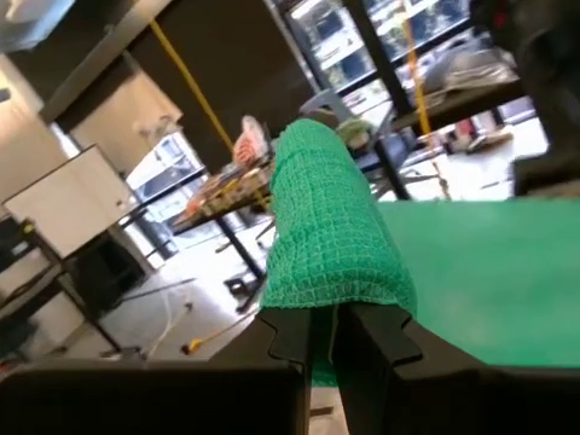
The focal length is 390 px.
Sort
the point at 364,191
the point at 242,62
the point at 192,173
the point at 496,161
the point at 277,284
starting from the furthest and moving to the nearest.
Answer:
the point at 192,173
the point at 242,62
the point at 496,161
the point at 364,191
the point at 277,284

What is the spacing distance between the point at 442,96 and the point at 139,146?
3739 millimetres

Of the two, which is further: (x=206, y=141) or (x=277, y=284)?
(x=206, y=141)

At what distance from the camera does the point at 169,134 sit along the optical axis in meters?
3.96

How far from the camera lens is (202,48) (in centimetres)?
348.4

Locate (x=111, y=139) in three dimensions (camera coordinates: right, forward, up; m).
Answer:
(-1.939, 4.176, 0.846)

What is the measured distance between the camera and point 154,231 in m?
4.87

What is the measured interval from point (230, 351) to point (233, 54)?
3.71m

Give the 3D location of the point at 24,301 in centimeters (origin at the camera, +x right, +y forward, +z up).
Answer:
(-198.1, 282.3, -62.7)

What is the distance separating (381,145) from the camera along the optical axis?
2260 millimetres

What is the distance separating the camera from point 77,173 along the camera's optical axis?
4146mm

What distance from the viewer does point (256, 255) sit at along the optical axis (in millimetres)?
3716

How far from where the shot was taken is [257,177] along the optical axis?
8.043 ft

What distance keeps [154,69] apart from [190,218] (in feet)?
5.87

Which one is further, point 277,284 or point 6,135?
point 6,135

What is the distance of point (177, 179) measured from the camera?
420.2 centimetres

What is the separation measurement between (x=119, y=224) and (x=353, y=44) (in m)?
3.29

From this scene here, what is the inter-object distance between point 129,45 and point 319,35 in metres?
1.79

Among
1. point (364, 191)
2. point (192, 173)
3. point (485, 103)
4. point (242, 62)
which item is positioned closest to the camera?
point (364, 191)

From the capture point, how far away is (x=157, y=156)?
4.13 metres

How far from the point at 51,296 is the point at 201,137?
1.94 meters

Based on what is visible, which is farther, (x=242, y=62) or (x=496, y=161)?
(x=242, y=62)

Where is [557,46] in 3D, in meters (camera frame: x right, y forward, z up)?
(0.187, 0.276, 0.119)
